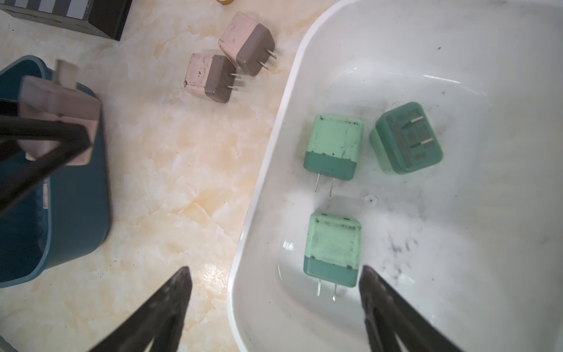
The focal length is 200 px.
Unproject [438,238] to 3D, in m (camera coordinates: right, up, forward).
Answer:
(0.131, -0.050, 0.160)

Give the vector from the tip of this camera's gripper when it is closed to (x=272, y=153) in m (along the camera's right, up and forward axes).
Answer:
(-0.003, 0.063, 0.041)

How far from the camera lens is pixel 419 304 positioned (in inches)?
6.28

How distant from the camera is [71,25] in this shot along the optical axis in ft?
1.00

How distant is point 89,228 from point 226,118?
0.670 ft

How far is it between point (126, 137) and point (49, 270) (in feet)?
0.73

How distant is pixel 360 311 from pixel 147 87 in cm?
34.3

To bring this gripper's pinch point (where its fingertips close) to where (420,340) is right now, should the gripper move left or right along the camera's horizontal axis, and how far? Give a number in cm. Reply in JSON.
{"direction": "right", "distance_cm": 4.3}

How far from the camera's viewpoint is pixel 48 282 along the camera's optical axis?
0.943 feet

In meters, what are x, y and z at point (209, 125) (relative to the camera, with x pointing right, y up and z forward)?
(-0.079, 0.051, 0.232)

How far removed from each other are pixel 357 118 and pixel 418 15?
7.6cm

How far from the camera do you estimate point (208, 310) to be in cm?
21.2

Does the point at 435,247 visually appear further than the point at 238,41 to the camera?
No

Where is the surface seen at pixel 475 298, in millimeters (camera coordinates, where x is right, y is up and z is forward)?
(152, -90, 150)

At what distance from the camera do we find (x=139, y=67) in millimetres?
275

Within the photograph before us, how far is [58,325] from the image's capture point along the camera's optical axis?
0.899 ft

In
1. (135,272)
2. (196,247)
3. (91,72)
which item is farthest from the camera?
(91,72)

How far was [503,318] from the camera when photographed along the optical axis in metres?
0.14

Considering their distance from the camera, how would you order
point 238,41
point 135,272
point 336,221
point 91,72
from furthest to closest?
point 91,72, point 135,272, point 238,41, point 336,221

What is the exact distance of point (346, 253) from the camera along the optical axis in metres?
0.15

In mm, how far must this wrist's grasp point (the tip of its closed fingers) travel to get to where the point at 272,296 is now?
102

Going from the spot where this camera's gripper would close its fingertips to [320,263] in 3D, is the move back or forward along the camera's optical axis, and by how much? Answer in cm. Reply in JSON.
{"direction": "forward", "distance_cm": 6.1}

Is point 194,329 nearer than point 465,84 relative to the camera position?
No

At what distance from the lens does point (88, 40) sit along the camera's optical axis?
1.027 ft

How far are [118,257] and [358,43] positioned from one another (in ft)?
1.15

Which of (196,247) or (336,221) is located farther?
(196,247)

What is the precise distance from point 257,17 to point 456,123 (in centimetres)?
22.3
